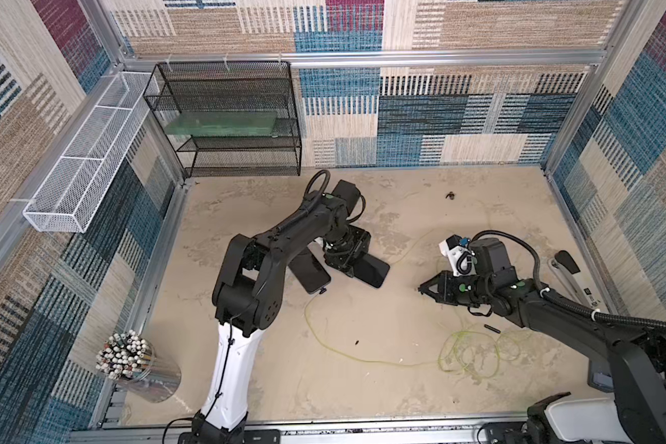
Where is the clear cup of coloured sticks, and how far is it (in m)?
(128, 358), 0.684 m
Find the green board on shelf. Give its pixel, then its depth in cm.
(177, 123), 104.8 cm
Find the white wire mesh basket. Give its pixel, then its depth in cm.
(72, 189), 73.1 cm
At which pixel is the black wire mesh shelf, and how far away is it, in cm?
(228, 118), 107.8 cm
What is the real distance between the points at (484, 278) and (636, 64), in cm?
64.5
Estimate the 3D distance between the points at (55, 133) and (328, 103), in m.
0.63
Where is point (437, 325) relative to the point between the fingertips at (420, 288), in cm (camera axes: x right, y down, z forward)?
4.6, 9.4, 3.1
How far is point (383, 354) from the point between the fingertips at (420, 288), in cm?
17.1
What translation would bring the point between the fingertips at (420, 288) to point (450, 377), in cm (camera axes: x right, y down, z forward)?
5.7, 18.4, -4.3
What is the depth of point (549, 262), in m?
1.01
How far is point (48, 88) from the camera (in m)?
0.74
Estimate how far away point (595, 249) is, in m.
1.06
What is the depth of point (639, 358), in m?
0.44
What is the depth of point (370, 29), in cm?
92.4
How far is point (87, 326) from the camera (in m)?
0.83
